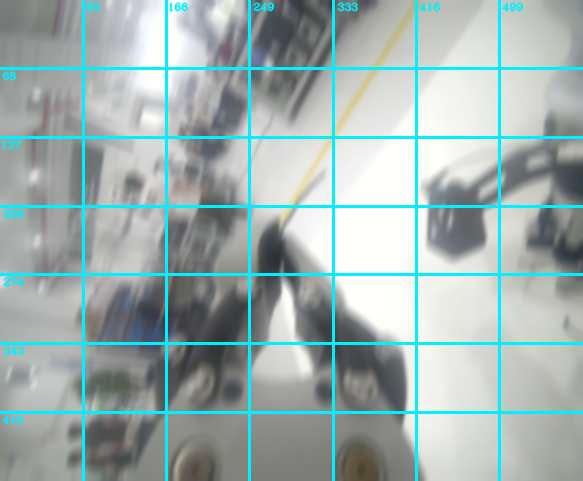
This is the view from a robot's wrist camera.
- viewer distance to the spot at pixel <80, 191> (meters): 5.40
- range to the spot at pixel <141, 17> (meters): 4.39
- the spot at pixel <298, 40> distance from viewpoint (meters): 2.45
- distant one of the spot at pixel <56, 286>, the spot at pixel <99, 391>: spot at pixel <56, 286>
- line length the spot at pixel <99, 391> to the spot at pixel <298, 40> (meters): 7.09
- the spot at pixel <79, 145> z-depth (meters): 5.09
